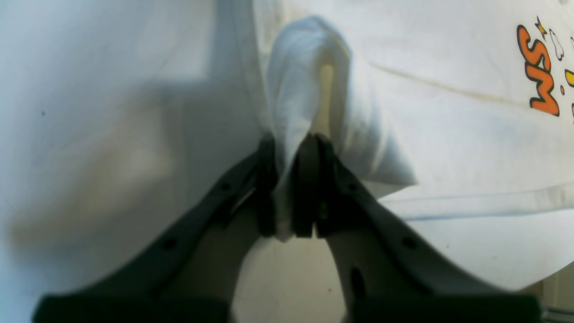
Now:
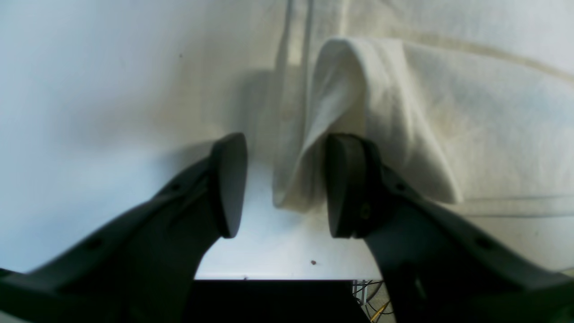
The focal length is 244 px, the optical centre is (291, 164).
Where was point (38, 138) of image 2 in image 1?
out of view
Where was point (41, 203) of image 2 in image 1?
out of view
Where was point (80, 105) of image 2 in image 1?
out of view
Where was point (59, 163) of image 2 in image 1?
out of view
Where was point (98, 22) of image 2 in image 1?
out of view
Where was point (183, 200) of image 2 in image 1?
on the gripper
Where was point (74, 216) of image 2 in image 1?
out of view
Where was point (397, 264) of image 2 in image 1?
on the gripper
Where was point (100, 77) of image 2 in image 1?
out of view
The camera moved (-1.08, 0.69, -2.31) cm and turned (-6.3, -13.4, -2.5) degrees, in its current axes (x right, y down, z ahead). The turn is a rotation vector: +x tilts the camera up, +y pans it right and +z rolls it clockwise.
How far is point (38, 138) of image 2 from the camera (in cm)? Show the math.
In image 1: out of view, so can't triangulate
Depth by eye: about 12.1 cm
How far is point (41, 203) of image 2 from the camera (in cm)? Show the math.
In image 1: out of view, so can't triangulate
Depth by eye: about 12.4 cm
